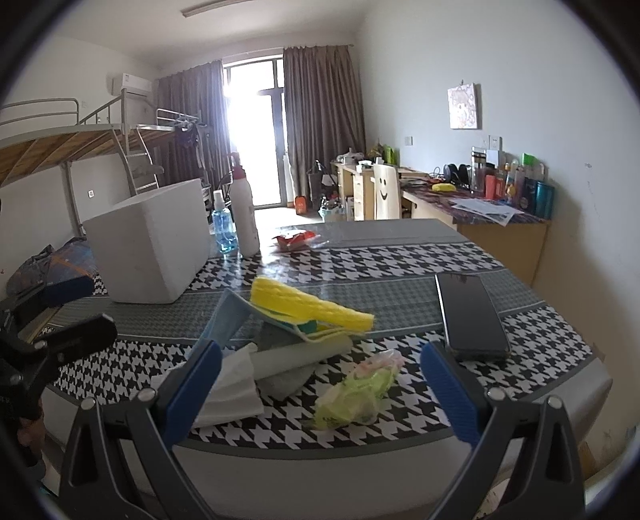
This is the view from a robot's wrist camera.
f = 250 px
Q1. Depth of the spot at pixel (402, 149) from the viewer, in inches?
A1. 83.5

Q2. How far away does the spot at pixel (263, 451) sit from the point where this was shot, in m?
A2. 0.146

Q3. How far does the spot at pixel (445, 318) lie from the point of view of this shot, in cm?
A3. 24.9

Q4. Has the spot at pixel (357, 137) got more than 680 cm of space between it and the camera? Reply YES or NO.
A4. NO

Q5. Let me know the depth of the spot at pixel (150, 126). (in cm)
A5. 159.5

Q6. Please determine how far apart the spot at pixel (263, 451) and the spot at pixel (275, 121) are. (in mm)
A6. 4024

